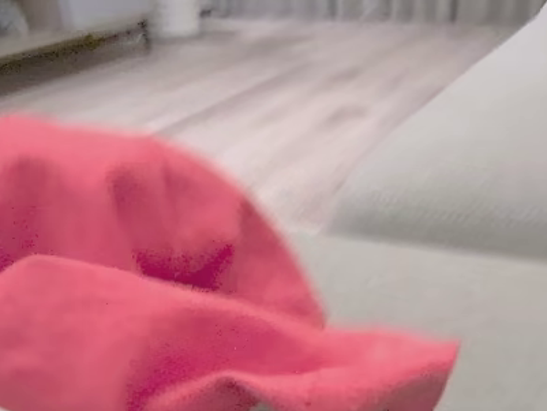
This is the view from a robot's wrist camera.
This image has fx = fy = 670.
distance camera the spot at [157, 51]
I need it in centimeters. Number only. 325.0
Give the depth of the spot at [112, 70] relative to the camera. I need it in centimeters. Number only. 288.8
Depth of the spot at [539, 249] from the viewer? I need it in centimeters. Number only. 49.1
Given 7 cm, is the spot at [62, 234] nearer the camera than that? no
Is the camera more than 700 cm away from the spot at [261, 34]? no
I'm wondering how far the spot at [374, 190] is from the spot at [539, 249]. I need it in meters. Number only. 0.144
